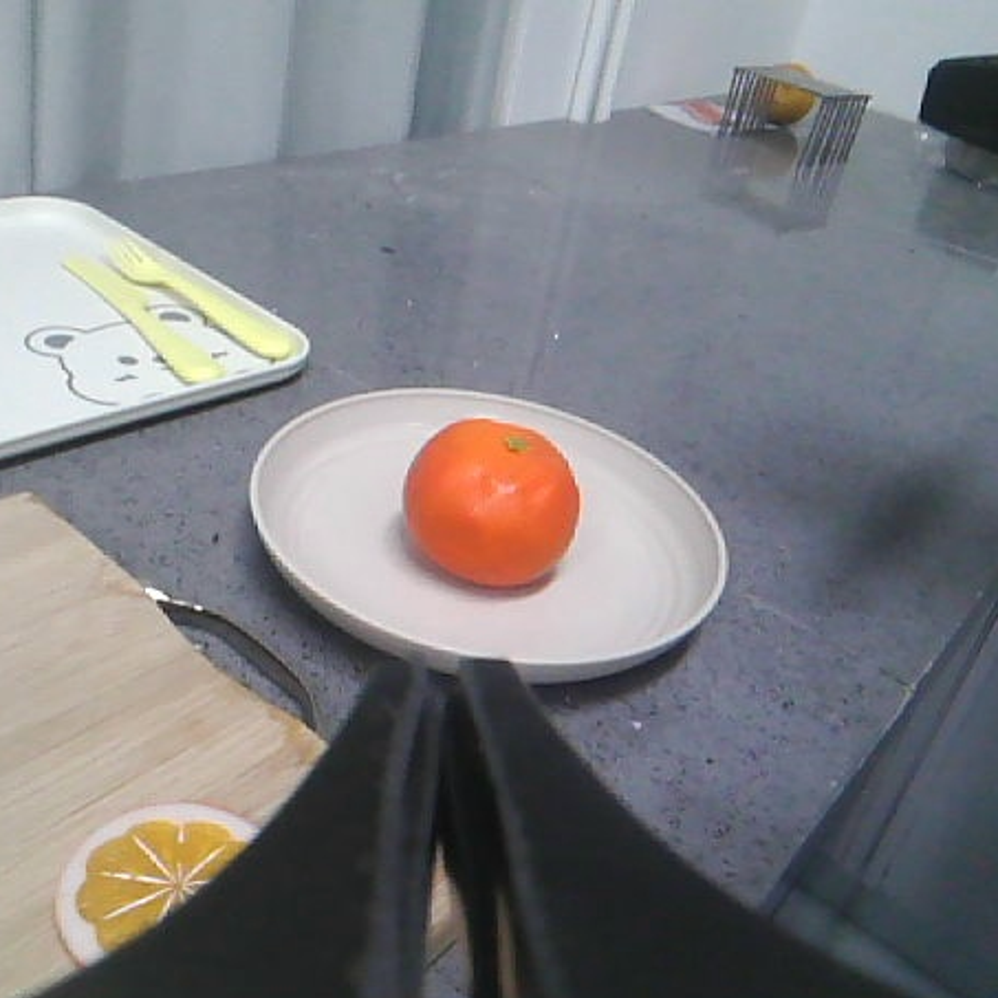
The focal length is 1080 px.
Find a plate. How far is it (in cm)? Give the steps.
Location: (642, 573)
Edges: (251, 507), (726, 563)
Apparent size = √((726 − 251)² + (563 − 507)²) = 478 px
Real size ≈ 19.4 cm
Distance = focal length × real size ÷ apparent size = 1080 × 19.4 ÷ 478 = 43.8 cm
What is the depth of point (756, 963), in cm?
6.3
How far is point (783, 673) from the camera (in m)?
0.430
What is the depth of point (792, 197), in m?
1.086
